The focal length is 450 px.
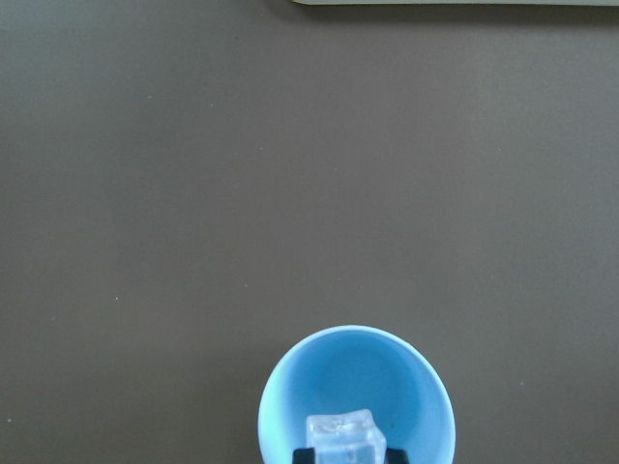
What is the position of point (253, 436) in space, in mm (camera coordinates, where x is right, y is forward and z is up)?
(-33, 262, -121)

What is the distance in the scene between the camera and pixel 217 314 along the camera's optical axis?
276 millimetres

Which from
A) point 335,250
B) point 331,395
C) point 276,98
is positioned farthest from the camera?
point 276,98

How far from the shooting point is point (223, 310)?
0.276 m

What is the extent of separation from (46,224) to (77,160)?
0.157 ft

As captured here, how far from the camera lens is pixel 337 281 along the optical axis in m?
0.270

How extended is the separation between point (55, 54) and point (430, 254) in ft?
0.980

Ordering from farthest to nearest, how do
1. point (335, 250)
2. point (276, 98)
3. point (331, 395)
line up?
1. point (276, 98)
2. point (335, 250)
3. point (331, 395)

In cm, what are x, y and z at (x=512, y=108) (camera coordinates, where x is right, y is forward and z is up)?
(12.3, 27.3, 7.4)

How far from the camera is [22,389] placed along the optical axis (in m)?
0.285

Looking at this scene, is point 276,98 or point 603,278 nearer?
point 603,278

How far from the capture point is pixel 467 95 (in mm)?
278

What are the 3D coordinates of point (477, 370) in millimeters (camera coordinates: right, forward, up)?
(94, 251, -79)

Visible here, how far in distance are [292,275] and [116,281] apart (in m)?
0.115

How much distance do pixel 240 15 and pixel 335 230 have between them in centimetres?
16.4

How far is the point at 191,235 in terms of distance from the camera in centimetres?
28.7

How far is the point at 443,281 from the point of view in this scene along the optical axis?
0.261 meters

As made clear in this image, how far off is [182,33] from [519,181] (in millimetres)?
244

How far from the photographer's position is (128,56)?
1.032 feet

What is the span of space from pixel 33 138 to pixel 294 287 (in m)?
0.214

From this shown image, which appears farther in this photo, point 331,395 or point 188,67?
point 188,67

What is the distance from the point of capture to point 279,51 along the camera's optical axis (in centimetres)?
30.0
